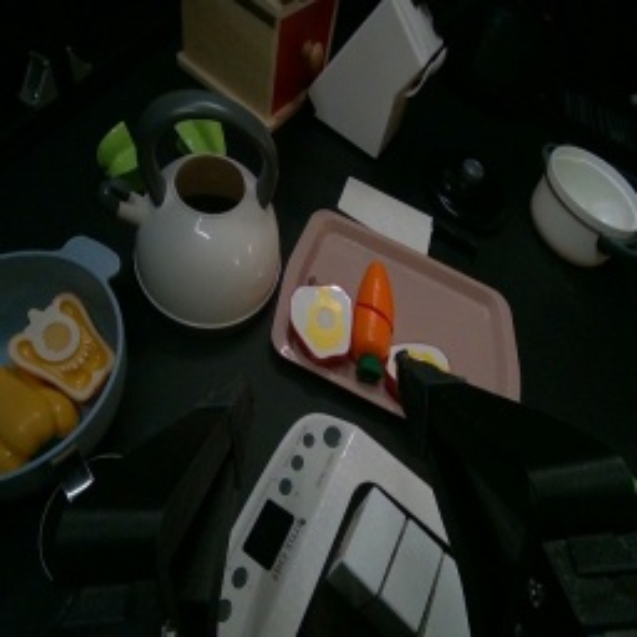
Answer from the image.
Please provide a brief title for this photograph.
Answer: Toy Kitchen Items on a Dark Surface
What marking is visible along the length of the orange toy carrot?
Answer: A dark line runs across the carrot, dividing it into sections.
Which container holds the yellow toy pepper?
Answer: The yellow toy pepper is in the blue bowl.
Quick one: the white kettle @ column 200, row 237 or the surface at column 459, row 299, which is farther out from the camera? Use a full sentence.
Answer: As for the surface at column 459, row 299 and the white kettle @ column 200, row 237, the farther away is the surface at column 459, row 299.
